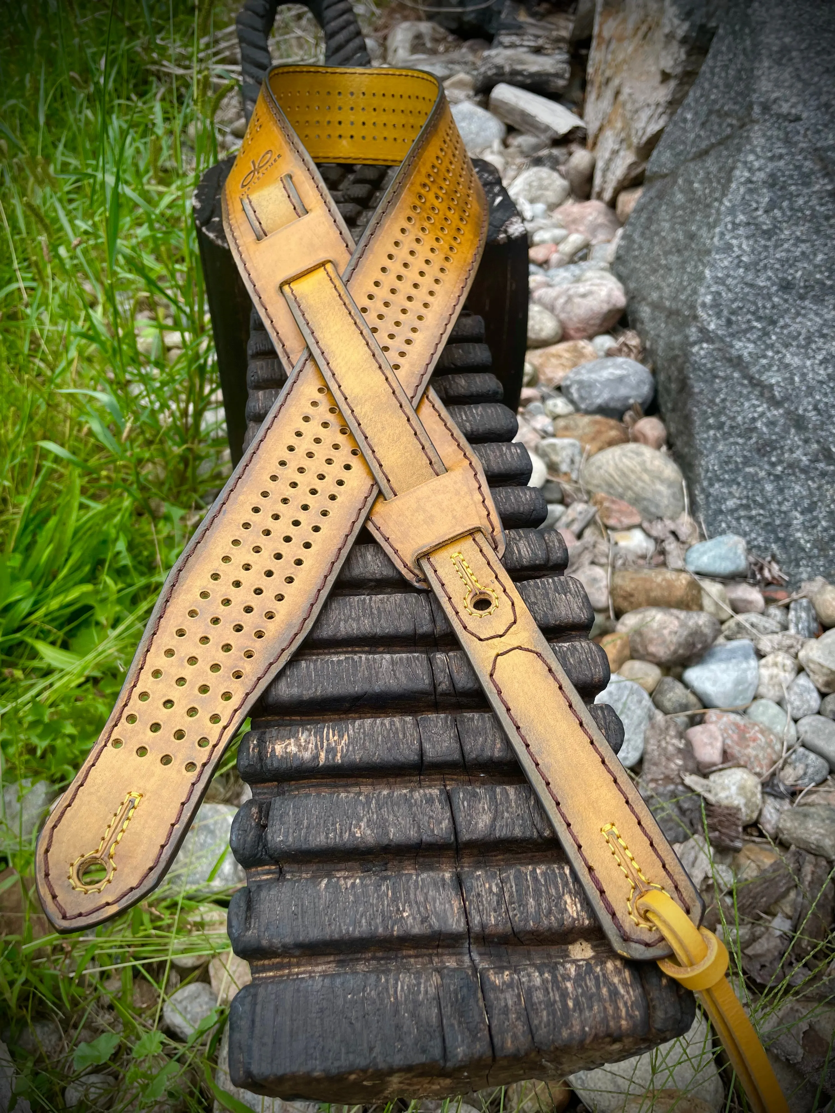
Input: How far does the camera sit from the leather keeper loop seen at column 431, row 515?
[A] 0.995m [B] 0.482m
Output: B
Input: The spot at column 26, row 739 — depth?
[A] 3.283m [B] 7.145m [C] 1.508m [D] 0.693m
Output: D
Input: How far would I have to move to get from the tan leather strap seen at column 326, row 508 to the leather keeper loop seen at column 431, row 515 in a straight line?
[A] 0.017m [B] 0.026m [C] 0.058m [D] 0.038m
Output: C
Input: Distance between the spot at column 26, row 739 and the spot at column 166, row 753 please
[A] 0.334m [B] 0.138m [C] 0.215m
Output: A
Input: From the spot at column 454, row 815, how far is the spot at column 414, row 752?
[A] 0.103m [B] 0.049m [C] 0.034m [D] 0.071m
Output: C
